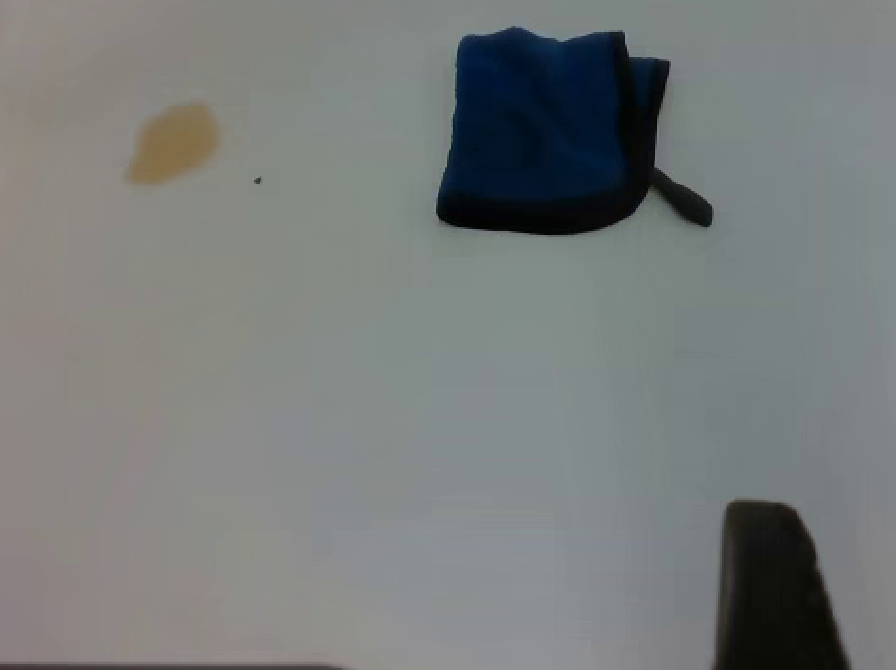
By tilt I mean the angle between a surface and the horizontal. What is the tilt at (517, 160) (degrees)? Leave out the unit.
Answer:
5
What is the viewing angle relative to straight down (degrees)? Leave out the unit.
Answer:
30
